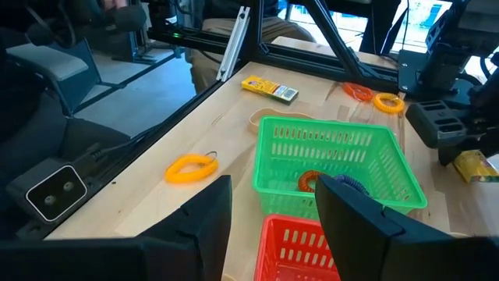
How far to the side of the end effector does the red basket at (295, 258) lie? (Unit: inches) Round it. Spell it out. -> one inch to the right
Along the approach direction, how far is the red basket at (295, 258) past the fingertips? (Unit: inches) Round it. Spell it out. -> three inches
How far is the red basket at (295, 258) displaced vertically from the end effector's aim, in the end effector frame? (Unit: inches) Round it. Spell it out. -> five inches down
